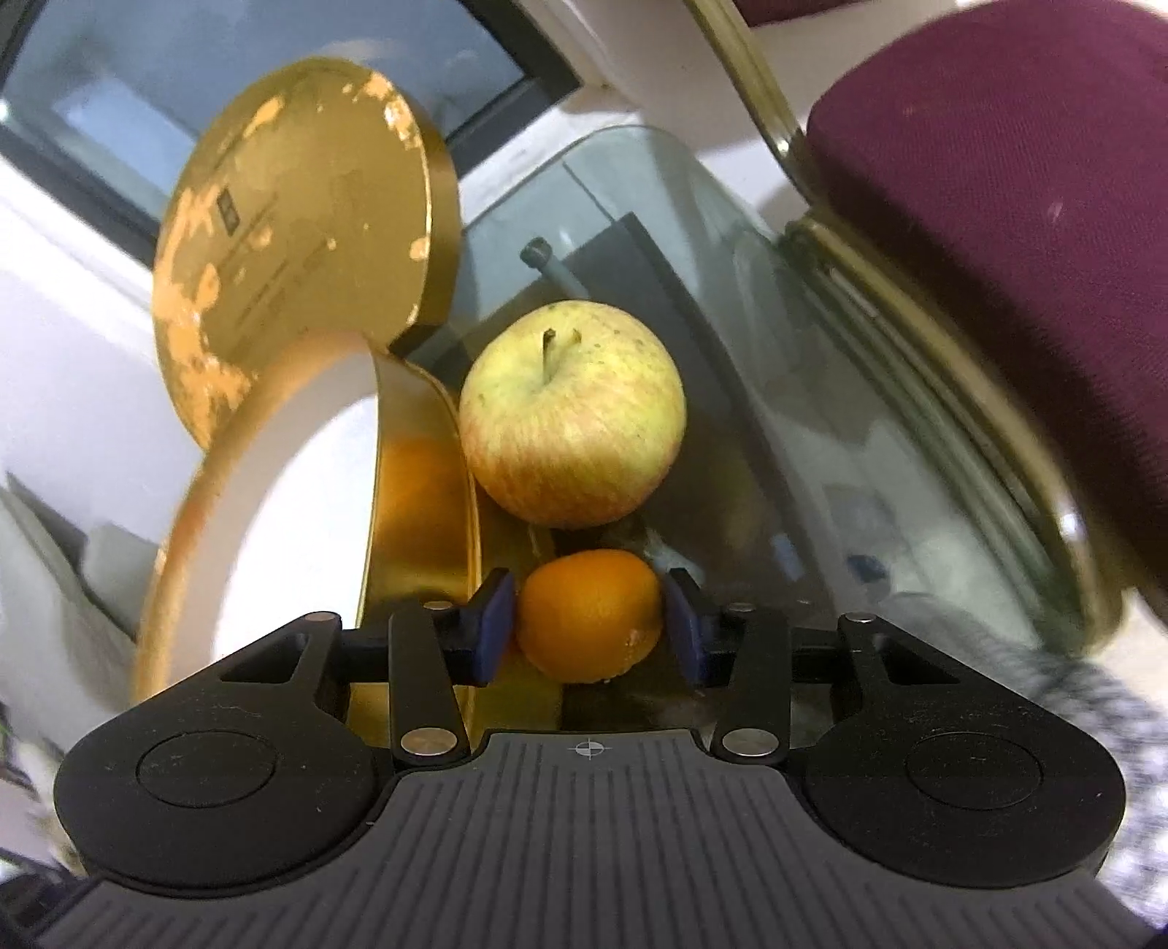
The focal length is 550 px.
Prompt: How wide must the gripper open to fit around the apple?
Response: 7.2 centimeters

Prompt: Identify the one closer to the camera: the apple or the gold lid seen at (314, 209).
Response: The apple

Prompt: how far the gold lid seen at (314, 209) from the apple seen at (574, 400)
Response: 31.1 centimeters

